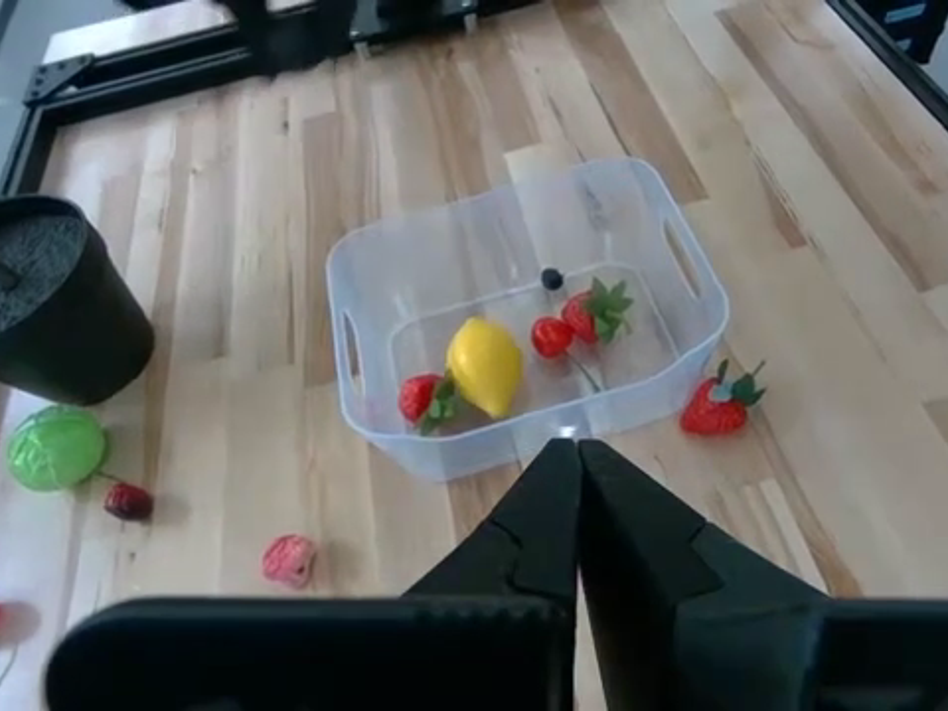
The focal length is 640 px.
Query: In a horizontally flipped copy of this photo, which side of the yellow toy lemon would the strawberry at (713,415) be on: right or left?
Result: left
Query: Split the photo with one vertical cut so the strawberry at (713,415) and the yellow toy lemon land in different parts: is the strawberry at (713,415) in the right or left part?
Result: right
